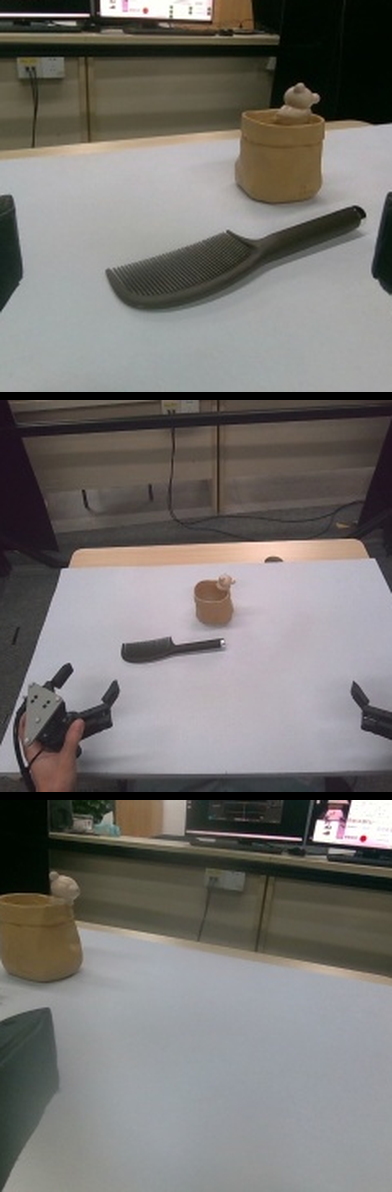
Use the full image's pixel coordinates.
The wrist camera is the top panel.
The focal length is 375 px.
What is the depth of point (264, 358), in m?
0.20
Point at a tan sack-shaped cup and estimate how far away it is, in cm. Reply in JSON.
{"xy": [280, 156], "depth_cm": 33.4}
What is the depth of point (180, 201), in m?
0.36
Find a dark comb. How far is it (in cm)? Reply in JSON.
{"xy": [225, 261], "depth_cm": 25.8}
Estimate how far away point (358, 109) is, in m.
1.39
